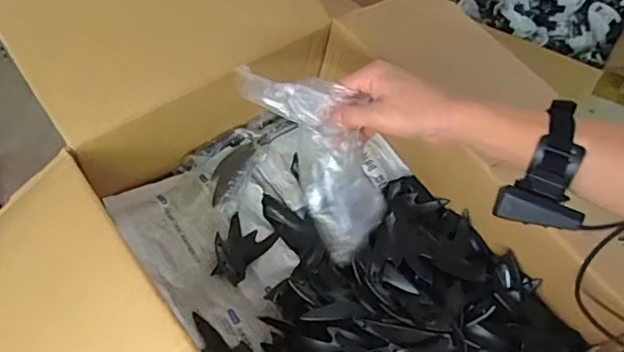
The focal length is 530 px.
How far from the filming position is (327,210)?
1.642 feet

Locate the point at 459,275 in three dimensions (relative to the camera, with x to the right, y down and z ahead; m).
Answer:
(0.168, 0.113, 0.601)

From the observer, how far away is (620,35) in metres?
1.453

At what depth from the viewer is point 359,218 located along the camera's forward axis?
522 mm

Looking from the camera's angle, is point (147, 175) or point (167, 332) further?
point (147, 175)

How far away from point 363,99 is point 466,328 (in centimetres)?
27.1

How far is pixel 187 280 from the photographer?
609 mm

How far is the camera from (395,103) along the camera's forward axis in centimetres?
45.0

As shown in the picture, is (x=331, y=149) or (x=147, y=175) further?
(x=147, y=175)

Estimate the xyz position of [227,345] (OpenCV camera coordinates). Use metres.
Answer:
(-0.094, 0.189, 0.590)

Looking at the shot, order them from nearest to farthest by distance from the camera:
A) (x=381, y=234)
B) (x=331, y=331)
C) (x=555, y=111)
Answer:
(x=555, y=111), (x=331, y=331), (x=381, y=234)

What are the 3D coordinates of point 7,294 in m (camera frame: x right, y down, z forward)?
(-0.282, 0.110, 0.488)

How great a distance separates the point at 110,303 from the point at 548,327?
1.520 ft

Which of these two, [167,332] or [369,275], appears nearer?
[167,332]

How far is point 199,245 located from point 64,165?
18.4cm

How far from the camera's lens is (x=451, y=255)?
0.624m

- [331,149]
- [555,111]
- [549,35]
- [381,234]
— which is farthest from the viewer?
[549,35]

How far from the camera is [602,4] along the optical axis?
4.789 feet

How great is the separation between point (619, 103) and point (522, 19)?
0.437 meters

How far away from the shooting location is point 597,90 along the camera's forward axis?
1596 mm

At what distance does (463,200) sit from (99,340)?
16.89 inches

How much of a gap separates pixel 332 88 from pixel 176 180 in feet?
0.930

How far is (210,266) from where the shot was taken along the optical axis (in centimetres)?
62.4
